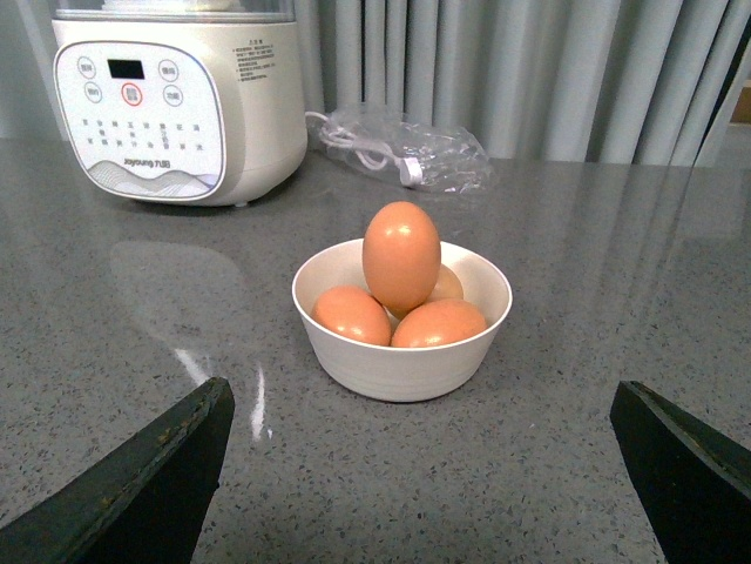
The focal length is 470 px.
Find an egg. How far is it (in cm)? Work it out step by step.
Position in the image: (345, 310)
Edge pixels: (317, 300), (390, 324)
Span in pixels = sqrt((390 - 317)**2 + (324 - 300)**2) = 77 px
Real span ~ 4.2 cm
Depth = focal length * real span / span in pixels = 470 * 4.2 / 77 = 25.6 cm
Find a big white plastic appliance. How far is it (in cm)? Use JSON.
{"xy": [181, 91], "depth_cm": 37.3}
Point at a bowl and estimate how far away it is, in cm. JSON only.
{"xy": [381, 373], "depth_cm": 21.9}
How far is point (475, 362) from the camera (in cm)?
23.6
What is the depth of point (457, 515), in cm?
18.7
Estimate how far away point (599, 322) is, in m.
0.31
